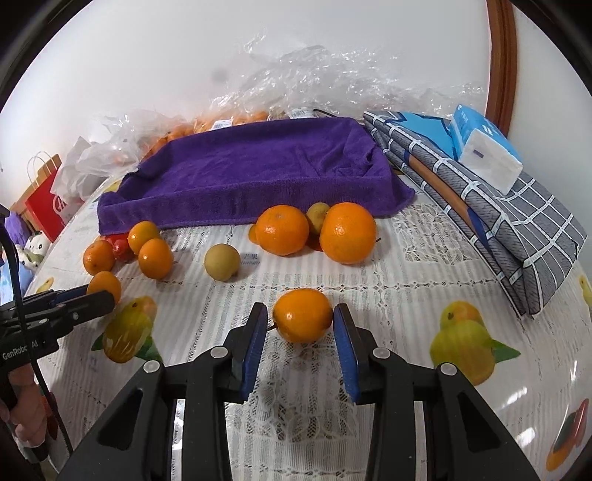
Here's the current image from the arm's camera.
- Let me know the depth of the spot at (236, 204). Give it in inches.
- 7.6 inches
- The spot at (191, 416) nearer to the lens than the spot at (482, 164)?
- Yes
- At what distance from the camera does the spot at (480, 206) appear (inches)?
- 5.7 inches
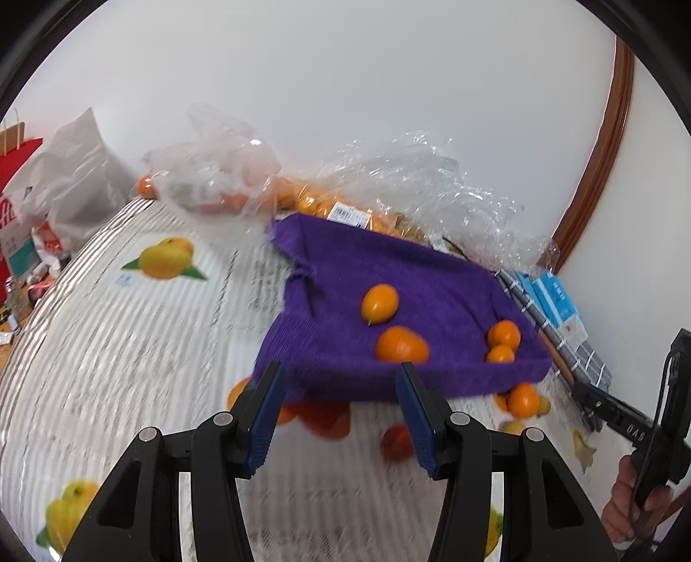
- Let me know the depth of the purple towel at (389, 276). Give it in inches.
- 12.9 inches
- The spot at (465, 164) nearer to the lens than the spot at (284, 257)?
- No
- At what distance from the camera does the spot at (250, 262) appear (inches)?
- 10.2 inches
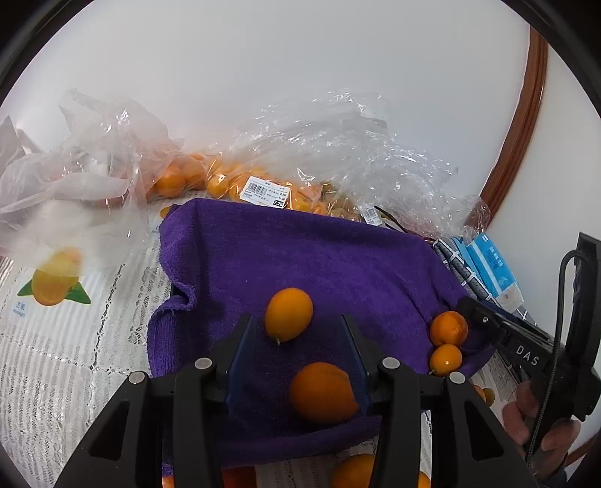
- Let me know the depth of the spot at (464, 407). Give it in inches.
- 1.9 inches
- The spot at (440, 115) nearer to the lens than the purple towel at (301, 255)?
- No
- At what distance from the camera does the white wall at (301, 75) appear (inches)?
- 10.7 inches
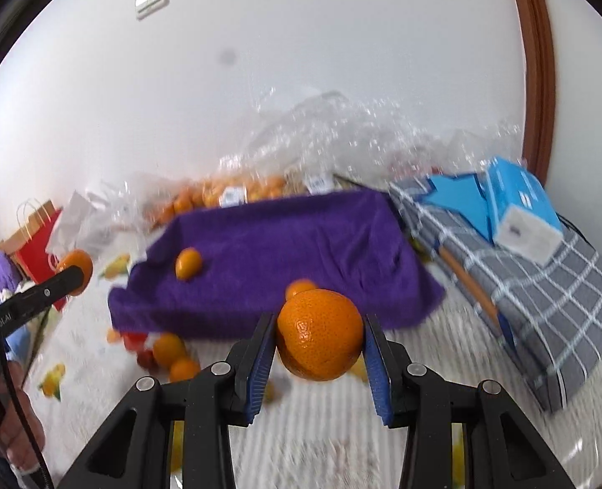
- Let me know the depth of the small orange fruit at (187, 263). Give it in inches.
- 12.0 inches
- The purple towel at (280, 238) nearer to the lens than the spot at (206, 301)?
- No
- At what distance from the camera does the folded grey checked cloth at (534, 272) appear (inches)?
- 7.8 inches
